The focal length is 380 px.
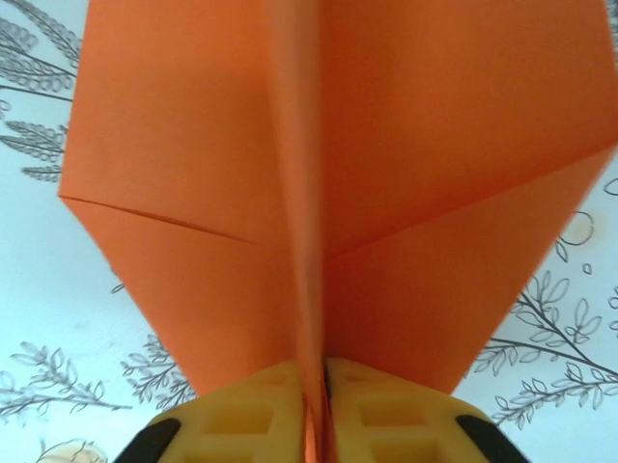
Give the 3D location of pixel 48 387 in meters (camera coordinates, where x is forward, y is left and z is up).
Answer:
(0.094, 0.066, -0.039)

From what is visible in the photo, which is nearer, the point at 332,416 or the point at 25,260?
the point at 332,416

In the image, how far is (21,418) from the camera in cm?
9.5

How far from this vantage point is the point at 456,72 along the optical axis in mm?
81

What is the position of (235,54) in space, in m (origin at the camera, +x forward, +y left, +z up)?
(0.078, 0.016, 0.037)

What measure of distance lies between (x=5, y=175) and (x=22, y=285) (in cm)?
2.6

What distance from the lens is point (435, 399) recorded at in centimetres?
6.8

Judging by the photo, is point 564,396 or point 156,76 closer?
point 156,76

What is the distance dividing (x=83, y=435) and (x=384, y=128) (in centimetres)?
10.8

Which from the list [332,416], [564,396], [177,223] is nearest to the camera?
[332,416]

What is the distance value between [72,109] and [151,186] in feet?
0.074

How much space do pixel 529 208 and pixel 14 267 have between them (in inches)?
4.78

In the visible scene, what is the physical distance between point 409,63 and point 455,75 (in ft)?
0.034

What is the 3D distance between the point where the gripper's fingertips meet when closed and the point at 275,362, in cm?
1.1

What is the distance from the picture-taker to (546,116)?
0.274 ft

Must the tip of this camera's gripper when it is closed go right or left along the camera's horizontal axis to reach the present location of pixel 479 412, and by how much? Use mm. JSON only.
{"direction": "right", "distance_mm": 27}

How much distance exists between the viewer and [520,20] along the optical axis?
7.9cm

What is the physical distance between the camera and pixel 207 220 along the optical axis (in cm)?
8.6

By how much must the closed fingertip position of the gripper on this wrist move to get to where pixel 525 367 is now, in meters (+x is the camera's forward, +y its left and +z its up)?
(0.009, -0.058, -0.002)

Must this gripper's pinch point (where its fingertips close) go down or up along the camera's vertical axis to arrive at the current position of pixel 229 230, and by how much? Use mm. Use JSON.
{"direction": "up", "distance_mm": 36}

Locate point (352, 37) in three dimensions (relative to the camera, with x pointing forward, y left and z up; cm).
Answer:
(7.8, -0.9, 4.0)

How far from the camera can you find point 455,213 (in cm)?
8.7

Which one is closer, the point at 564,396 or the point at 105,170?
the point at 105,170

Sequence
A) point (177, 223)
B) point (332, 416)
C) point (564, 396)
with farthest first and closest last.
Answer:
point (564, 396) → point (177, 223) → point (332, 416)

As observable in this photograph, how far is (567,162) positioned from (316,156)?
59mm

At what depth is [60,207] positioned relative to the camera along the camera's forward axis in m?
0.085

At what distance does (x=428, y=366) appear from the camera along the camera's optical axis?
94 millimetres
